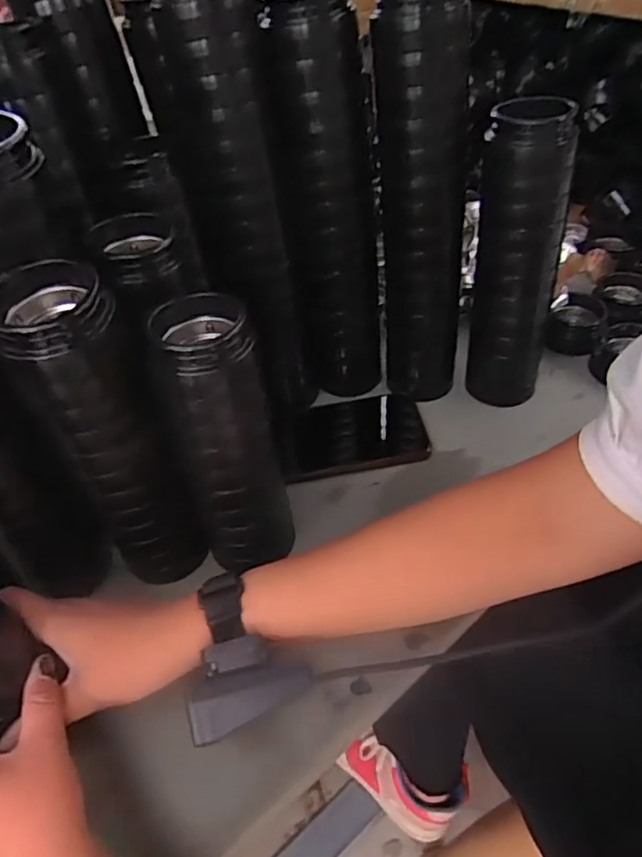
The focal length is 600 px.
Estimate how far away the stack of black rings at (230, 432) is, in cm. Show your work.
Edges: (189, 295), (248, 570)
Physical span ≈ 18.0 cm
Span in pixels = √((248 - 189)² + (570 - 295)²) = 281 px
Depth = focal length · physical span / span in pixels = 600 · 18.0 / 281 = 38.4 cm
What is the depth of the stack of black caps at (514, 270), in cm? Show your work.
Edges: (537, 97), (493, 406)
Physical span ≈ 24.8 cm
Span in pixels = √((537 - 493)² + (406 - 97)²) = 312 px
Depth = focal length · physical span / span in pixels = 600 · 24.8 / 312 = 47.7 cm
